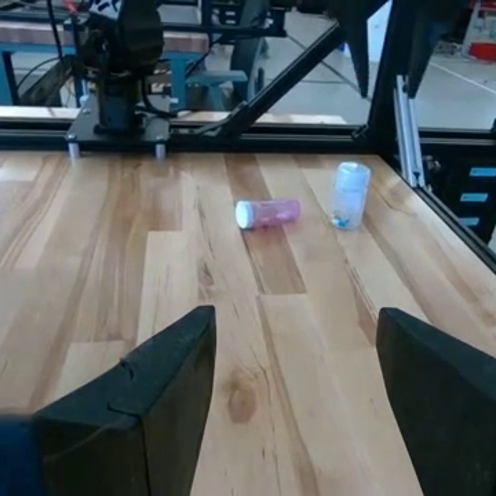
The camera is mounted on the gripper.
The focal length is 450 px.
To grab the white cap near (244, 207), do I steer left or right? Left
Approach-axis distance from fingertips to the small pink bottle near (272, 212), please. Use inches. 13.2 inches
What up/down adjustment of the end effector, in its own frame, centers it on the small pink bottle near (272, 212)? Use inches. Down: 2.4 inches
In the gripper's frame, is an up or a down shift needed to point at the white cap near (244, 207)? Down
